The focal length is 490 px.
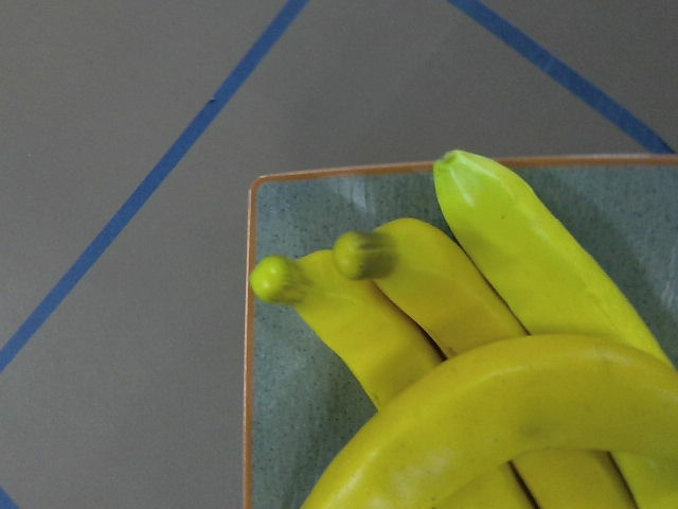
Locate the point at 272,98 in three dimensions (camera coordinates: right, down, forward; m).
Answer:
(-0.038, -0.090, 0.279)

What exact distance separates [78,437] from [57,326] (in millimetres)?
67

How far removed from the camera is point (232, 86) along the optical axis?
285 millimetres

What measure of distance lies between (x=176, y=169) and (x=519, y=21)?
20.5 cm

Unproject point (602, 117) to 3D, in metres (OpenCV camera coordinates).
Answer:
(0.136, -0.072, 0.253)

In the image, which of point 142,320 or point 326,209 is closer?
point 326,209

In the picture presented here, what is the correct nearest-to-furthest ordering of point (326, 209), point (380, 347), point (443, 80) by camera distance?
1. point (380, 347)
2. point (326, 209)
3. point (443, 80)

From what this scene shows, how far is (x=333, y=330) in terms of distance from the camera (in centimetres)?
17.8

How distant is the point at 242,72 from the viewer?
0.937ft

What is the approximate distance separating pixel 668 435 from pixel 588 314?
3.9cm

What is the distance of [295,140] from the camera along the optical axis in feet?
0.904

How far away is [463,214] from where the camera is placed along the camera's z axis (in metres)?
0.176

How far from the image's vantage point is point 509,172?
17.3 cm

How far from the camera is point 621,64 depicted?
0.821 feet

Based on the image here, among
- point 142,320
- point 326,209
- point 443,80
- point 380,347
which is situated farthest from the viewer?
point 142,320

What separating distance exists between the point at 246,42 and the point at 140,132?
82mm

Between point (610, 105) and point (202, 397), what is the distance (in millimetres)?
270

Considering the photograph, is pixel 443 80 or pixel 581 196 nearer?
pixel 581 196

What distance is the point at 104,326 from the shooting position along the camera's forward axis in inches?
11.50

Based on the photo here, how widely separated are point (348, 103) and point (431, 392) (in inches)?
7.04

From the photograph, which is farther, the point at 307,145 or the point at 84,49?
the point at 84,49

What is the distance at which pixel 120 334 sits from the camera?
11.43 inches

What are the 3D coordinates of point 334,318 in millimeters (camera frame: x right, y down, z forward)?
(-2, 22, 176)
